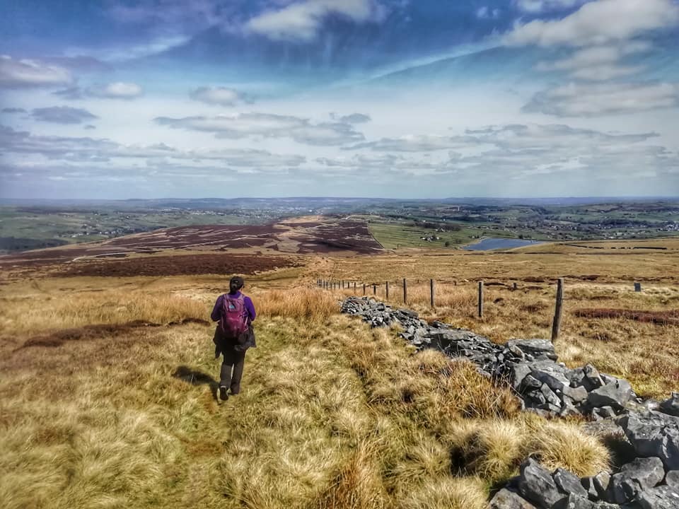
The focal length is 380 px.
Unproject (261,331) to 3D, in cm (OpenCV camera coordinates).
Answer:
(-270, 265, 1302)

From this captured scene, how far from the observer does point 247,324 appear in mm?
7734

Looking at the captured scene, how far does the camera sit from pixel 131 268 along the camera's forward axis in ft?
222

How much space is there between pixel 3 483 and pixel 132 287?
5241 cm

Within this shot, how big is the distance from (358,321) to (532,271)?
54.8 m

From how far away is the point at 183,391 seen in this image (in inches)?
305

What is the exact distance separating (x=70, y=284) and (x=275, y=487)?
206 ft

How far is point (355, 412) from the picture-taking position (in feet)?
22.3

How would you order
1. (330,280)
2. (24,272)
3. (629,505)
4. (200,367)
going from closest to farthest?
(629,505)
(200,367)
(330,280)
(24,272)

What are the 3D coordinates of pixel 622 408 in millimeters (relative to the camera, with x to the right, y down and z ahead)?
(4436, 2420, 5910)

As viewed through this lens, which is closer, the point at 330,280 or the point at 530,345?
the point at 530,345

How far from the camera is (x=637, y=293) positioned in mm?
27828

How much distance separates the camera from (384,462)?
554 cm

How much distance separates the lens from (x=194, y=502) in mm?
4738

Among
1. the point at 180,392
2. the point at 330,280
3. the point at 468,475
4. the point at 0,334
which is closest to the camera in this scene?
the point at 468,475

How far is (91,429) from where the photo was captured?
5695mm

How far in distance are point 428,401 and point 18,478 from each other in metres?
5.86

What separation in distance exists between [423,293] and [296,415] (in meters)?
19.8

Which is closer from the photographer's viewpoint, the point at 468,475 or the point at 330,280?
the point at 468,475

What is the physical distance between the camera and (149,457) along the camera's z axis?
5.38 meters

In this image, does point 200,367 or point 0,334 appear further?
point 0,334

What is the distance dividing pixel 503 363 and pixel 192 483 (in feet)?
20.6

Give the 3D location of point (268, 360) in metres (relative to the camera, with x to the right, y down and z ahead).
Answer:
(-1.86, 2.79, 9.89)
